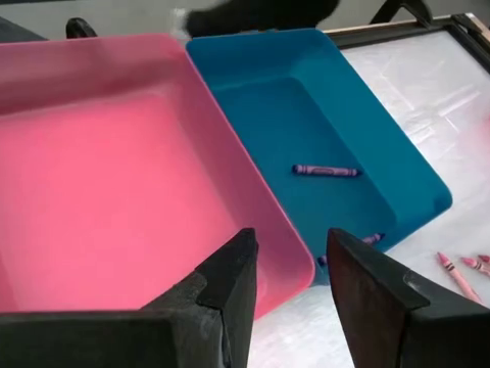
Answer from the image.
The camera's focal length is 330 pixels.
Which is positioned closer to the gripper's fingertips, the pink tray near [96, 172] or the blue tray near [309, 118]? pink tray
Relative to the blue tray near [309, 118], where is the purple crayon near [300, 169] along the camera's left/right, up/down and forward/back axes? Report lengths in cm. 1.8 left, 6.7 down and 5.4 back
